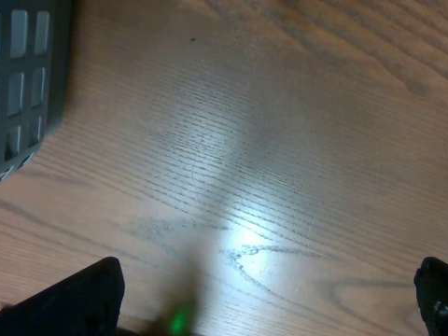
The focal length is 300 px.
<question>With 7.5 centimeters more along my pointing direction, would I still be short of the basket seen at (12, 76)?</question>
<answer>yes</answer>
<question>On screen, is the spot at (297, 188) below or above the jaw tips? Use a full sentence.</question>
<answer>In the image, the spot at (297, 188) is above the jaw tips.</answer>
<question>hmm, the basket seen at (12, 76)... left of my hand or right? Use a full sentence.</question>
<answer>To grasp the basket seen at (12, 76), the jaws have to slide left.</answer>
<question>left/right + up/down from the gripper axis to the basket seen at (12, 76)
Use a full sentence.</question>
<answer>The sideways and vertical offset from the gripper's axis to the basket seen at (12, 76) is 15.0 centimeters left and 4.3 centimeters up.</answer>
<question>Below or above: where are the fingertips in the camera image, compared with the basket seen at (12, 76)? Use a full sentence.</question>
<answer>In the camera image, the fingertips are below the basket seen at (12, 76).</answer>
